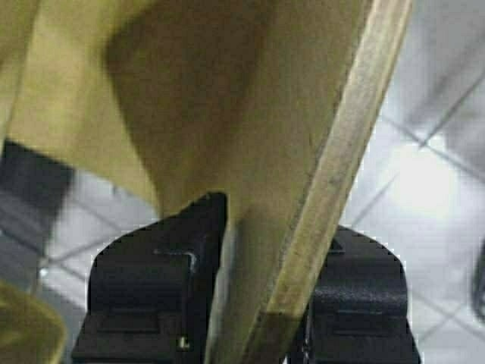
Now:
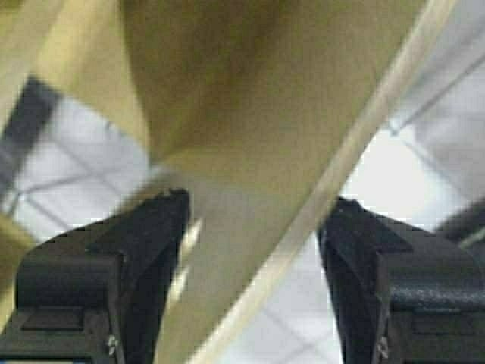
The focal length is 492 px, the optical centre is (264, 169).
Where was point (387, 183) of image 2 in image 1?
[424, 198]
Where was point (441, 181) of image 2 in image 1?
[482, 187]
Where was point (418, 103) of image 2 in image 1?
[443, 109]
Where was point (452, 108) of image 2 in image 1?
[480, 108]
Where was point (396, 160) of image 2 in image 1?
[430, 172]
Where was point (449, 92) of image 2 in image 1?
[474, 93]
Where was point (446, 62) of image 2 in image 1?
[465, 61]
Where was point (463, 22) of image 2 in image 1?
[476, 17]
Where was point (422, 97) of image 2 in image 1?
[446, 102]
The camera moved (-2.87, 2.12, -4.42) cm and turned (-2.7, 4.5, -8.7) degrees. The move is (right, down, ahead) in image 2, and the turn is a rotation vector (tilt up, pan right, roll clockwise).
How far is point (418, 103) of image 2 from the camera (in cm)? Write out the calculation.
Match in image 1: (443, 109)
Lens distortion: small
Without the rotation = (443, 109) rotated by (2.7, -4.5, 8.7) degrees = (410, 112)
Disparity in y = 112 − 103 = 9 px, too small to triangulate
Depth by eye ≈ 92.1 cm
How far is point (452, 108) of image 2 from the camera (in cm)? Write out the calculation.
Match in image 1: (480, 108)
Lens distortion: small
Without the rotation = (480, 108) rotated by (2.7, -4.5, 8.7) degrees = (445, 116)
Disparity in y = 116 − 108 = 8 px, too small to triangulate
Depth by eye ≈ 90.9 cm
